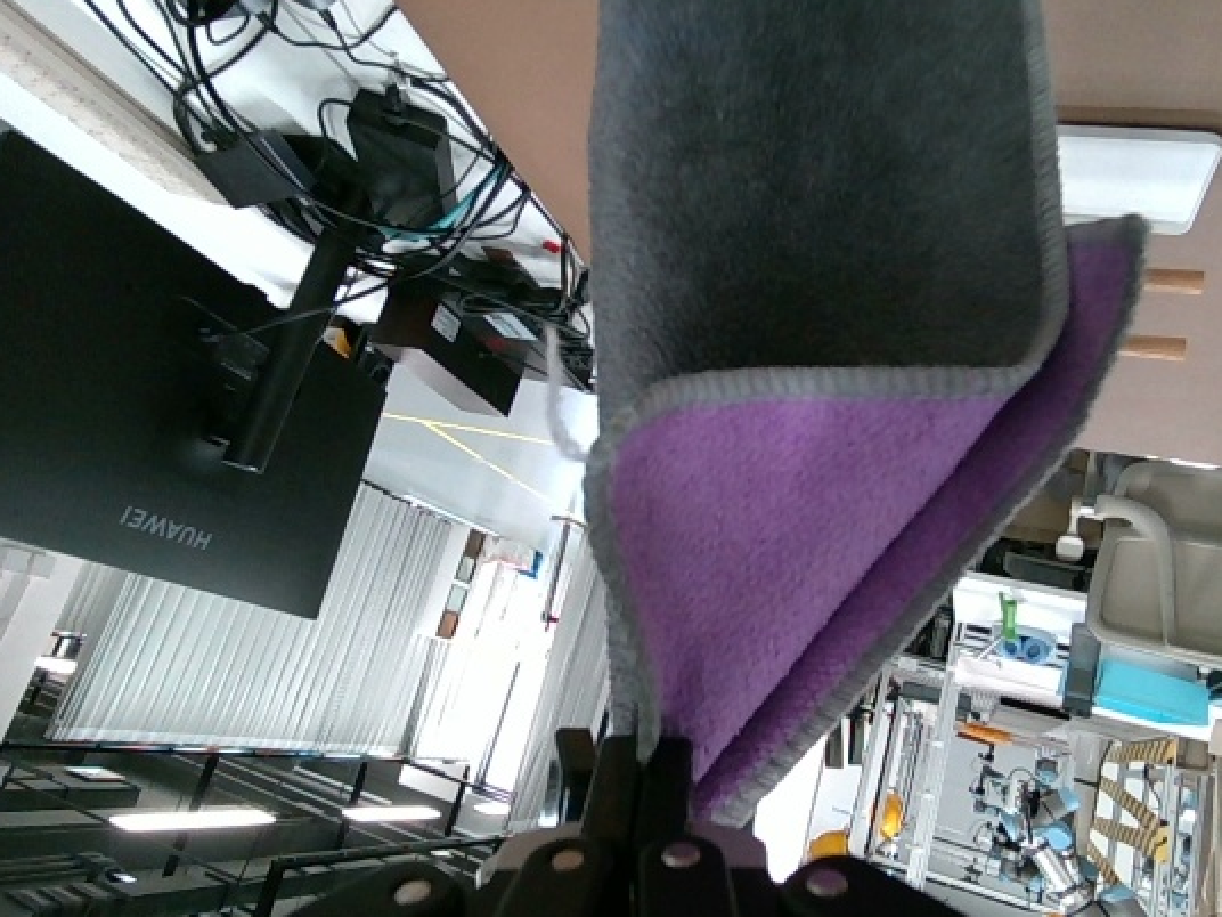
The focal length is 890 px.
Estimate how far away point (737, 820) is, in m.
0.162
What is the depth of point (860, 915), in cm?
10.2
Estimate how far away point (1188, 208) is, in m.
0.602
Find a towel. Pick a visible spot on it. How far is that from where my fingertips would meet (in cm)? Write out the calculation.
Where the fingertips would meet: pixel (649, 778), depth ≈ 16.4 cm
Towel: pixel (856, 327), depth ≈ 18.4 cm
Forward = object depth − fingertip depth = 18.4 − 16.4 = 2.0 cm
Right of the fingertips ≈ 4.2 cm
Down from the fingertips ≈ -8.7 cm
Total distance = √(forward² + right² + down²) = √(2.0² + 4.2² + (-8.7)²) = 9.9 cm
